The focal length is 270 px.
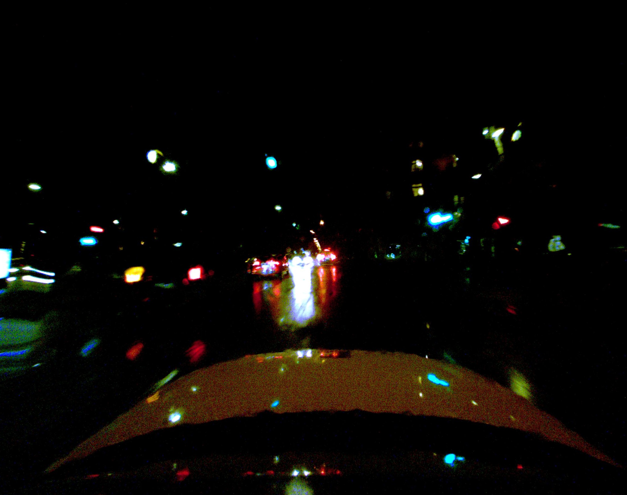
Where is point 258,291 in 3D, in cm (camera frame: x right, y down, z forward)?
(-330, 267, 1646)

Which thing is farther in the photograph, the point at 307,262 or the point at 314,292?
the point at 307,262

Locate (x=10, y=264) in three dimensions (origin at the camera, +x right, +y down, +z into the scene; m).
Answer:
(-17.83, 1.01, 16.62)

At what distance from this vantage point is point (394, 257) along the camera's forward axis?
39.4 metres

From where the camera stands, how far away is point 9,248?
16.5 metres

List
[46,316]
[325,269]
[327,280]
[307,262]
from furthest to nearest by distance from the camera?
1. [307,262]
2. [325,269]
3. [327,280]
4. [46,316]

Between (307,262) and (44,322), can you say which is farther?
(307,262)

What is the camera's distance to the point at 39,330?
6.01 m

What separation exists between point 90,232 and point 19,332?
27.4 ft

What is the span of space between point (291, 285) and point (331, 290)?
1.82 metres

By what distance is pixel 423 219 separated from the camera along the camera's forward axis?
37725 millimetres

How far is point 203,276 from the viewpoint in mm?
7375

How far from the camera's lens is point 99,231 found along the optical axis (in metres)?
13.0

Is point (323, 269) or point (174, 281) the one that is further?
point (323, 269)

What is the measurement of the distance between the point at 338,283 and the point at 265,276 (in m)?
6.49

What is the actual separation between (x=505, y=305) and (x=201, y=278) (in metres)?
7.68

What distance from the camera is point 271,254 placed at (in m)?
16.6

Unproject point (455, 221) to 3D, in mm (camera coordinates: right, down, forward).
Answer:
(19532, -3552, 35942)

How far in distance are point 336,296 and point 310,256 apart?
28653 millimetres

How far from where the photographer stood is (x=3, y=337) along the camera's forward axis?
18.3 feet

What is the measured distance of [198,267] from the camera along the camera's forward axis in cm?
719

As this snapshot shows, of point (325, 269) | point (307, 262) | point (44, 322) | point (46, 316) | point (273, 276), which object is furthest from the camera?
point (307, 262)

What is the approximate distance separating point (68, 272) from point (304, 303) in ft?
39.3
